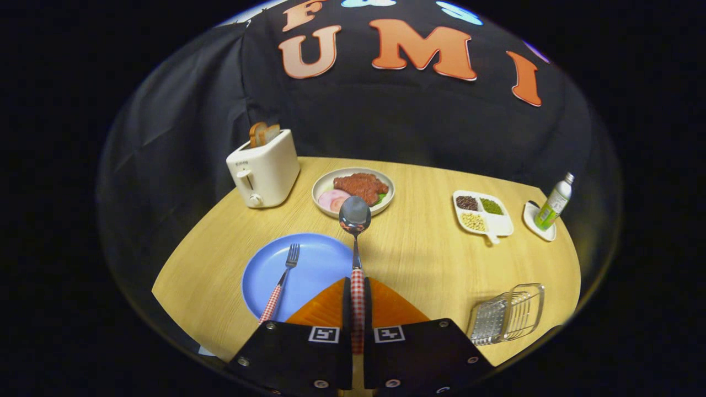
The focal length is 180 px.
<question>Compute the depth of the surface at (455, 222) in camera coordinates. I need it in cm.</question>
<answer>37.4 cm</answer>
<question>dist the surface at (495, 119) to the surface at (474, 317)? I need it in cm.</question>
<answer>68.1 cm</answer>
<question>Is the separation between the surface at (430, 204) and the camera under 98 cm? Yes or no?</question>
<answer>yes</answer>
